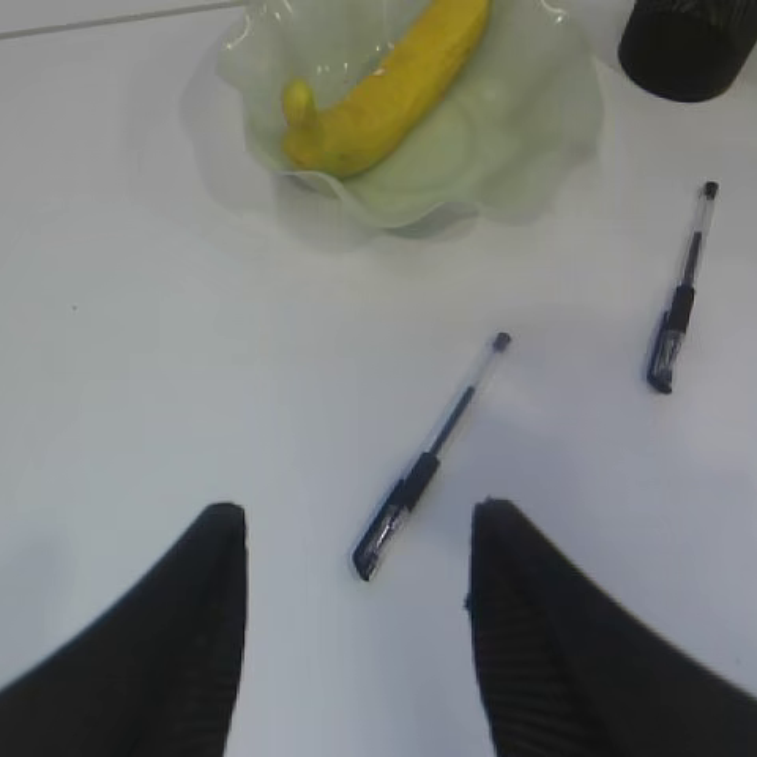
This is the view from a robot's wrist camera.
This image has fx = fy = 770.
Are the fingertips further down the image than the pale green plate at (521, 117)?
Yep.
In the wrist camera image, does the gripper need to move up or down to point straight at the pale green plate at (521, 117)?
Up.
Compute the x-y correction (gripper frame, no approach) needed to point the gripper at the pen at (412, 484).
Right 1.1 inches, down 4.7 inches.
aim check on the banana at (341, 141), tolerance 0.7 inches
Nope.
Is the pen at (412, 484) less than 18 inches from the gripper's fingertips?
Yep.
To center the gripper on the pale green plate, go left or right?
Right.
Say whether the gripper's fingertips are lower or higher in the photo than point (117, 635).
Higher.
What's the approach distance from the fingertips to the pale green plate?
15.8 inches.
